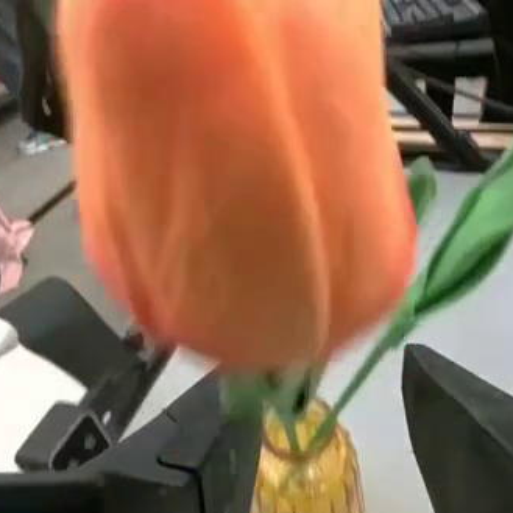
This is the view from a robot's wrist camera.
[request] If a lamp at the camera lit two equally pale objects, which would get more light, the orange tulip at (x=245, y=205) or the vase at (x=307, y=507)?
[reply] the orange tulip
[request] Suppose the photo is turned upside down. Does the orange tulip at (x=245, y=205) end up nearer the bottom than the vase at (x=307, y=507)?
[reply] yes
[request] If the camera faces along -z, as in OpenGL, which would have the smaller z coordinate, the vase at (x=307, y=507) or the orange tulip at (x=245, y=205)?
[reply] the vase
